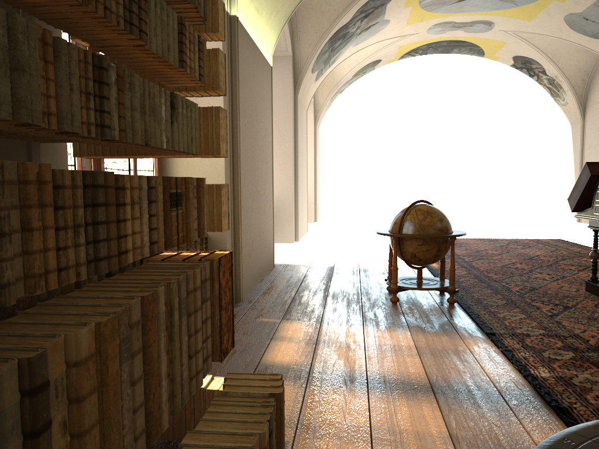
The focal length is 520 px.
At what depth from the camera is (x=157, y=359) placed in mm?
1989

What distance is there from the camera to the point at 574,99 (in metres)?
21.3

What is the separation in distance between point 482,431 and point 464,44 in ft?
69.5

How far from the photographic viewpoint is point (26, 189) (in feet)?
3.95

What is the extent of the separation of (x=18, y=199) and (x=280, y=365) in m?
3.89

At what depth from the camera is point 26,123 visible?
4.27ft

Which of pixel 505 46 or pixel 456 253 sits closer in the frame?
pixel 456 253

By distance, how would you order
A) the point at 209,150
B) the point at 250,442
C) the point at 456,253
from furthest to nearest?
the point at 456,253 → the point at 209,150 → the point at 250,442

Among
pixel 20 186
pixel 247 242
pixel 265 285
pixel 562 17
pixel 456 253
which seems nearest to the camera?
pixel 20 186

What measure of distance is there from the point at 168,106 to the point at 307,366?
3.15 meters

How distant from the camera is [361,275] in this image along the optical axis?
31.3 feet

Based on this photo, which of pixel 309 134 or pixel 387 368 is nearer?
pixel 387 368

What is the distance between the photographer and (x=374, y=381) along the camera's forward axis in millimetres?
4420

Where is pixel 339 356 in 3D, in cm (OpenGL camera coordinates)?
(39, -119, -506)

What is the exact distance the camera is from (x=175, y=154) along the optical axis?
8.83 feet

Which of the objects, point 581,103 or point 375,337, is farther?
point 581,103

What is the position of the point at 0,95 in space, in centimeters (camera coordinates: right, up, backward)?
(-69, 32, -119)

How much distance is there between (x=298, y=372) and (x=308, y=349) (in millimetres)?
653

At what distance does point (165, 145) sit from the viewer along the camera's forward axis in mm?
2221

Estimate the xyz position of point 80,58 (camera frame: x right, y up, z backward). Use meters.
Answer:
(-0.66, 0.53, -1.57)

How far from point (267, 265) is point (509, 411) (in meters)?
6.32

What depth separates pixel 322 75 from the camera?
1731cm

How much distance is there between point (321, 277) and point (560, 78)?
56.1 ft
